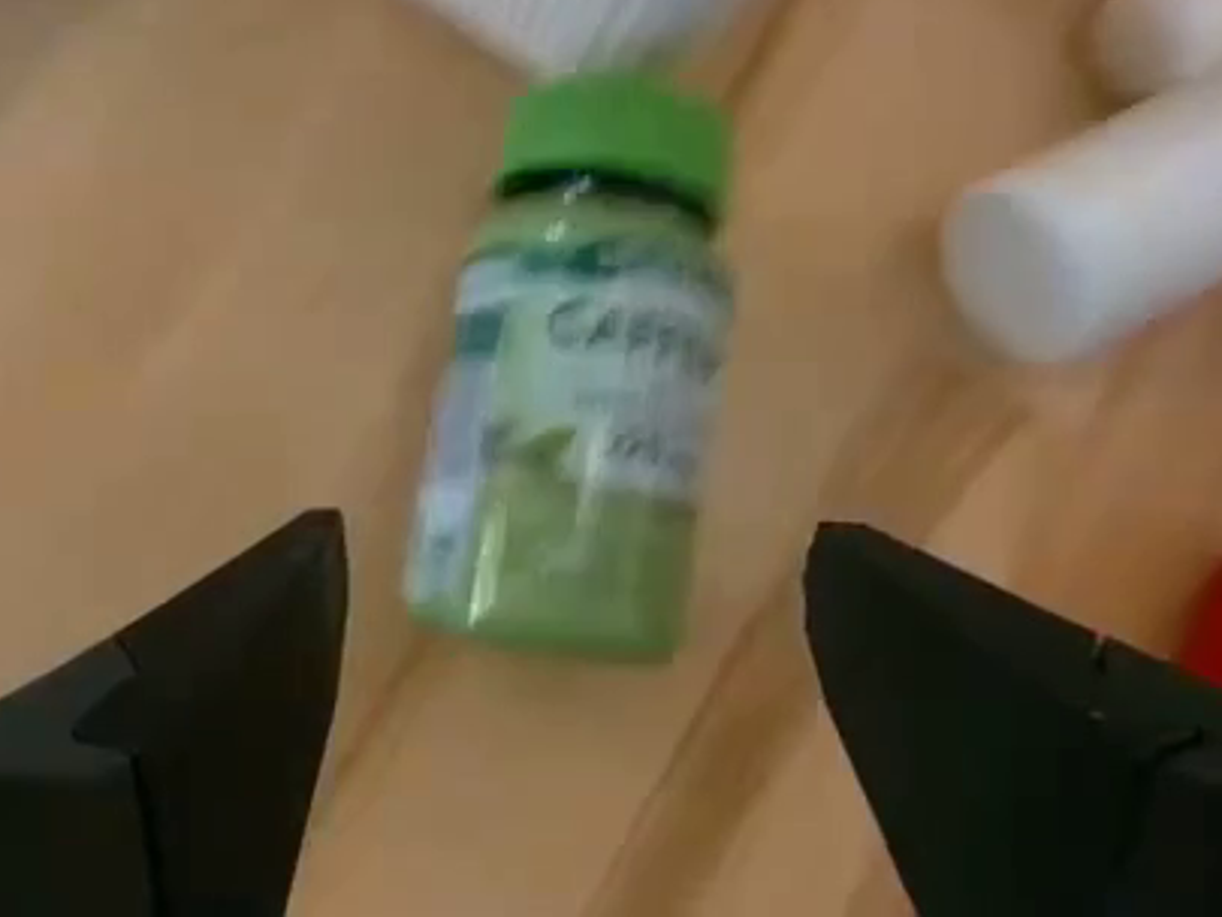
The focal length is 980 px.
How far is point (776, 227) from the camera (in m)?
0.219
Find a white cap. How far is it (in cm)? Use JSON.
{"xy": [1093, 236], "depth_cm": 20.0}
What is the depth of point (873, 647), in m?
0.090
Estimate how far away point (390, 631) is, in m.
0.196
